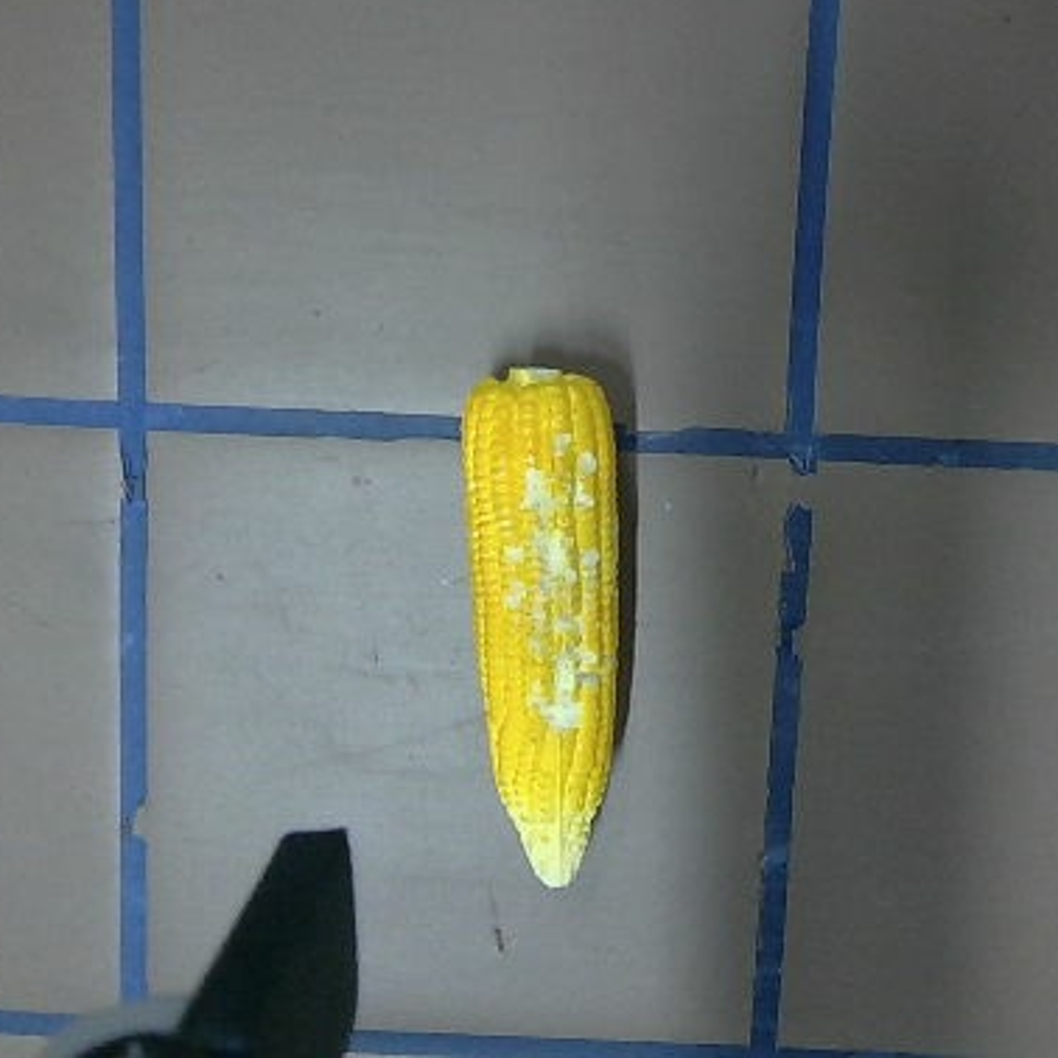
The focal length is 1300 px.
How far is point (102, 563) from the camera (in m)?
0.47
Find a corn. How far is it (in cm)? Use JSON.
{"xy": [538, 454], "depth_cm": 41.4}
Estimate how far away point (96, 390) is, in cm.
45.9
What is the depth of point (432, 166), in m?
0.45
